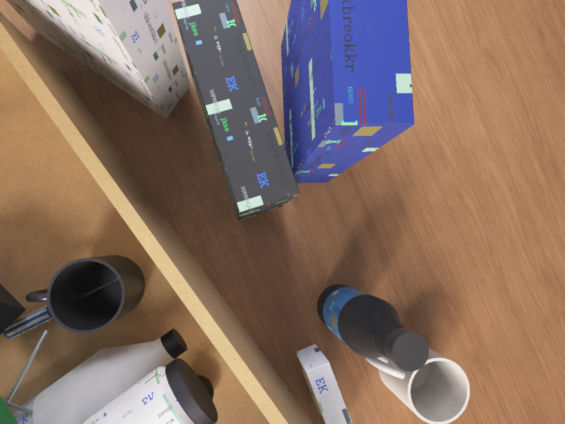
Tell me how far it is between the mug at column 429, row 387 and the hex key at column 7, row 401.
Approx. 19.1 in

Guess how far the spot at pixel column 111, row 229 is from the lens.
Approx. 20.8 in

What is the depth value of the spot at pixel column 236, row 319?
Approx. 20.5 in

how far between the bottle at column 371, row 327 and the spot at pixel column 111, row 229
Approx. 13.5 in

